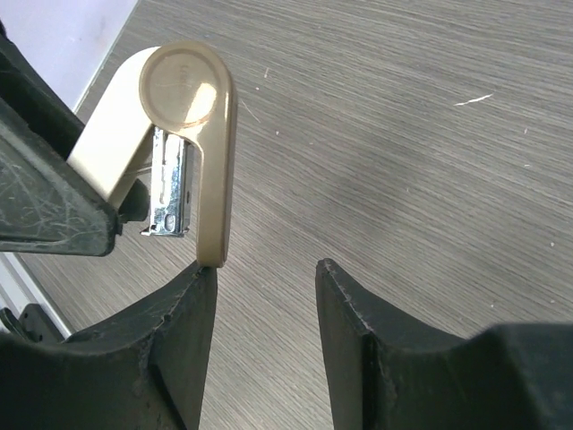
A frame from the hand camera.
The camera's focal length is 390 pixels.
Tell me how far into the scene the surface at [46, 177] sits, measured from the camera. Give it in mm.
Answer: 100 mm or so.
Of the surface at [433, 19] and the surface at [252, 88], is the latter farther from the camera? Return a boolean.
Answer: true
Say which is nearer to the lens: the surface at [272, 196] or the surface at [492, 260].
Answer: The surface at [492, 260] sits closer.
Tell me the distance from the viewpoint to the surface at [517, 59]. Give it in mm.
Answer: 281 mm, roughly.
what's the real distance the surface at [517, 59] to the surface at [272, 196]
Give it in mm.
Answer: The distance is about 210 mm.
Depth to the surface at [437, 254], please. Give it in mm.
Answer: It's 273 mm away.
